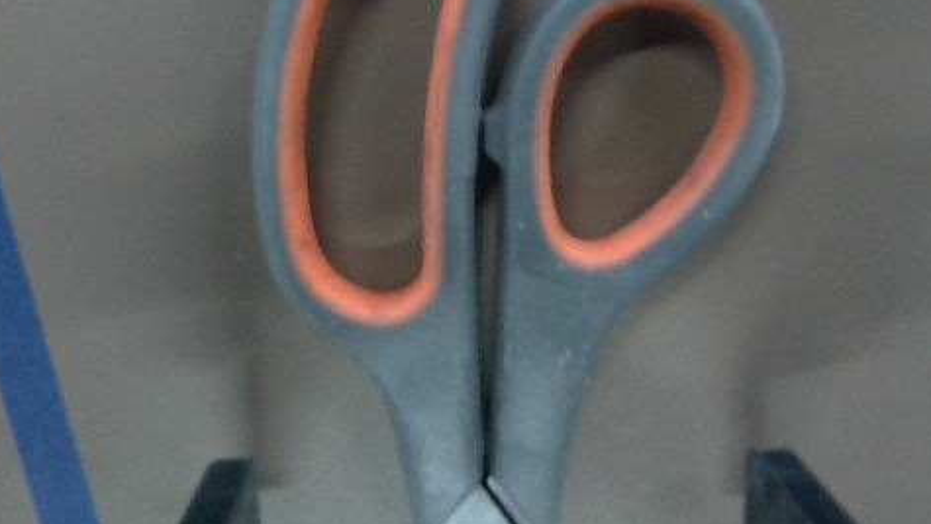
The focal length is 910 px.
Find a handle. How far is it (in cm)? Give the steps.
Pixel: (414, 332)
Edge pixels: (256, 190), (473, 200)
Size in pixels = sqrt((473 - 256)^2 + (200 - 190)^2) = 217 px
True size: about 3.4 cm
Distance = focal length * true size / size in pixels = 910 * 3.4 / 217 = 14.3 cm
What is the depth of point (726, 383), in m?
0.151
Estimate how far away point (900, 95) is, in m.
0.145
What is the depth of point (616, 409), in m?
0.152
